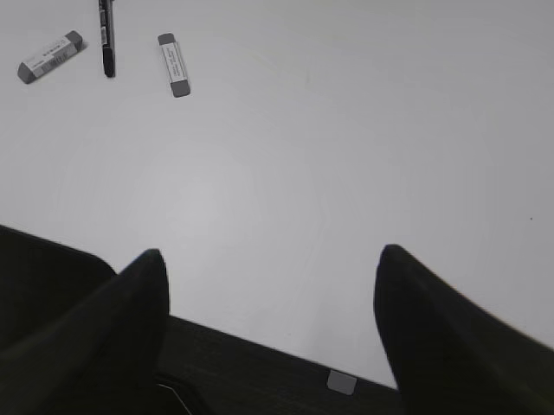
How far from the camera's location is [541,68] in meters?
0.410

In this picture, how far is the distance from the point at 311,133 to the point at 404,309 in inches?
11.14

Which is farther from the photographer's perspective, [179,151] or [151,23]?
[151,23]

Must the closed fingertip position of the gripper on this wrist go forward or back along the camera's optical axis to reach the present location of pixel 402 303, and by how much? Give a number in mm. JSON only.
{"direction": "back", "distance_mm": 20}

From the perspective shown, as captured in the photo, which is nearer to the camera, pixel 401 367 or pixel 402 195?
pixel 401 367

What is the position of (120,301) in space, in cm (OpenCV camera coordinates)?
(-3.3, 2.3, 8.9)

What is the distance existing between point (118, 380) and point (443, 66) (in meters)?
0.405

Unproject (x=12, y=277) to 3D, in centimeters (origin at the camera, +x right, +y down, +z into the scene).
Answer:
(-19.4, 6.3, 31.3)

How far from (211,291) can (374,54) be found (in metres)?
0.268

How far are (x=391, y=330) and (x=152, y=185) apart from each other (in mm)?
275

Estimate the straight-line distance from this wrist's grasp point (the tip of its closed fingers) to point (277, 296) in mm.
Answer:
200

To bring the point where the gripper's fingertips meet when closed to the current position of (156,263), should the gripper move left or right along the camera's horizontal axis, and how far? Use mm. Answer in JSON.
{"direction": "left", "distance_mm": 30}

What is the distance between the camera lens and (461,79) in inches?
15.81

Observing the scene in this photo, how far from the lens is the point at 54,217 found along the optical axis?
0.333m

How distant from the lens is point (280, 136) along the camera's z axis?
1.213 ft

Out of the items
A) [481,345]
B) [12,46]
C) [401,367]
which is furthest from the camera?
[12,46]

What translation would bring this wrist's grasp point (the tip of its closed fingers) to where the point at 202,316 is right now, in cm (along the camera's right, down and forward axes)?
(-5.4, 6.5, 18.6)

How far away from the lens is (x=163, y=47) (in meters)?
0.391

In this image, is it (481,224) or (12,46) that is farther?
(12,46)

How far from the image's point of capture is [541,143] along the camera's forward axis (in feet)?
1.234

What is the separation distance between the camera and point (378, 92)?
1.288 ft

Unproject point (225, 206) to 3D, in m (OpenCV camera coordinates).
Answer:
(-0.043, 0.012, 0.342)

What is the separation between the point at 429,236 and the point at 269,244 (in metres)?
0.127

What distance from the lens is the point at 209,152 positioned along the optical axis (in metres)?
0.361

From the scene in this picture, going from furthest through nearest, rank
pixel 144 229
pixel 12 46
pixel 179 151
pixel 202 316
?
pixel 12 46
pixel 179 151
pixel 144 229
pixel 202 316

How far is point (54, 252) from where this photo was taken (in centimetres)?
32.2

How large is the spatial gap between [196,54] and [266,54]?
0.215 ft
